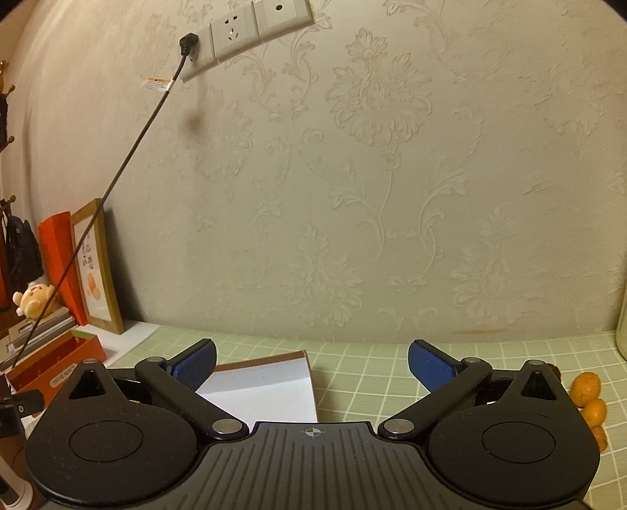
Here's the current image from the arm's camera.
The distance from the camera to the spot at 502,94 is 26 centimetres.
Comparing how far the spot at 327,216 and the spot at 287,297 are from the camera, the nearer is the spot at 327,216.
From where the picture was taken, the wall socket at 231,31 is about 34 centimetres away.
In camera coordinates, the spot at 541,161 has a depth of 26 centimetres.
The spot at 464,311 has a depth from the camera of 37 centimetres.
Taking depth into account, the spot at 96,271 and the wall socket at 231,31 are 65 centimetres apart.
